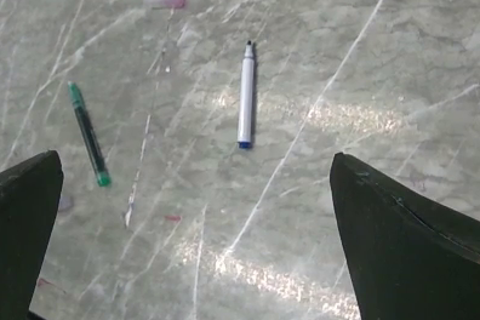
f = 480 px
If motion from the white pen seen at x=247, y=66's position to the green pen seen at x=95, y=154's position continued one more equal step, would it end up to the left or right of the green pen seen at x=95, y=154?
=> Left
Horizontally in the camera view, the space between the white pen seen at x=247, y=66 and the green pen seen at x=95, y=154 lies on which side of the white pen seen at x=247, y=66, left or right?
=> Left
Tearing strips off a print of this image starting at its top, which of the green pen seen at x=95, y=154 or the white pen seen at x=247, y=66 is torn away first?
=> The white pen
